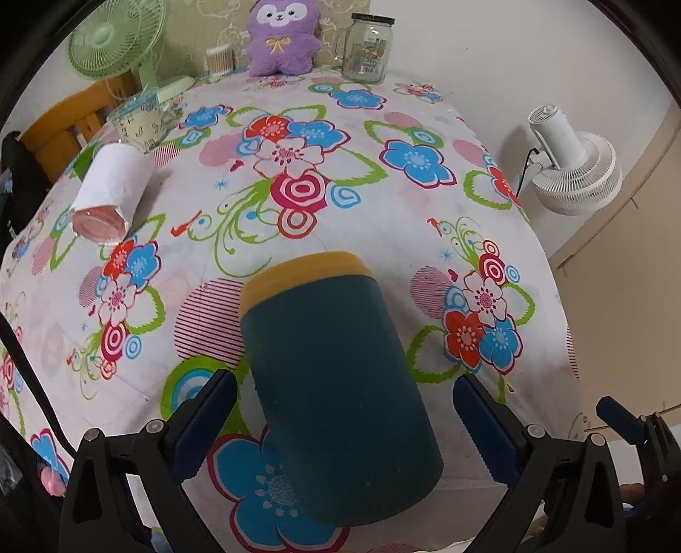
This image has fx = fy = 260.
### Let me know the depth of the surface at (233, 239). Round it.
The photo places the surface at (233, 239) at a depth of 17 cm.

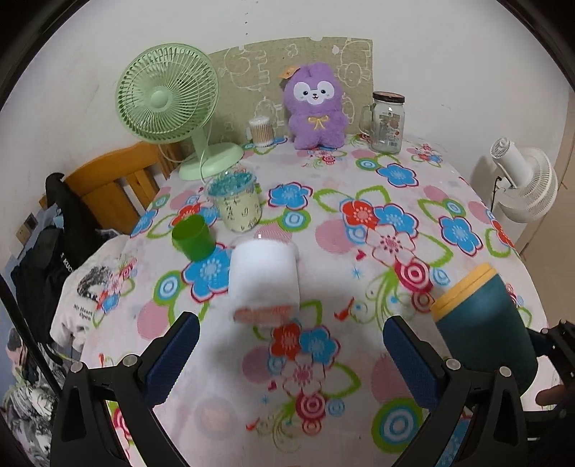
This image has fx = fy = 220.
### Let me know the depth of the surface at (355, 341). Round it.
The photo places the surface at (355, 341) at a depth of 20 cm.

